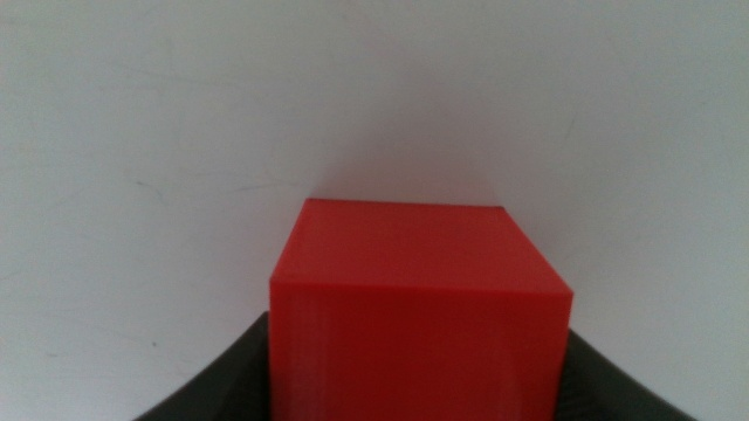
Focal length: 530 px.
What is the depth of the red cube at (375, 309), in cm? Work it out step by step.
True size ≈ 4.8 cm
Edges: (269, 309), (570, 309)
Apparent size = 570 − 269 = 301 px
Depth = focal length × true size ÷ apparent size = 530 × 4.8 ÷ 301 = 8.5 cm
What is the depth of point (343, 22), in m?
0.120
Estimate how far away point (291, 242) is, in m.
0.100
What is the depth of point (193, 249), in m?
0.134
